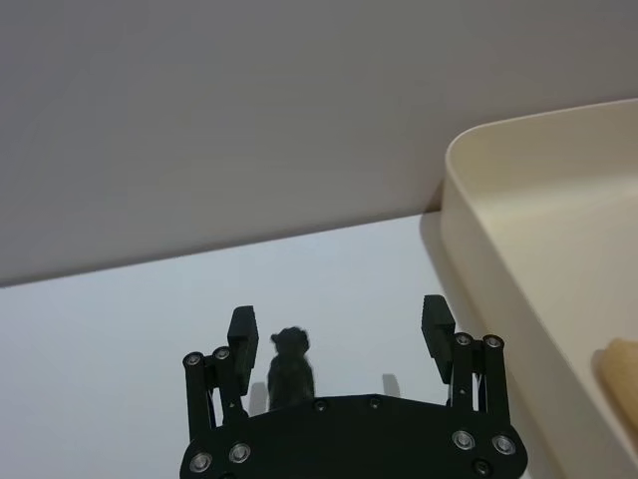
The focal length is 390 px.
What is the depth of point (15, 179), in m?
0.251
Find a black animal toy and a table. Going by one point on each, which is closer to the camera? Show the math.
Black animal toy: pixel (288, 363), depth ≈ 20.3 cm
Table: pixel (119, 330), depth ≈ 27.1 cm
Comparison: 20.3 < 27.1
Answer: black animal toy
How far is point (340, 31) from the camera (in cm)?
23.1
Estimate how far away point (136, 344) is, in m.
0.262
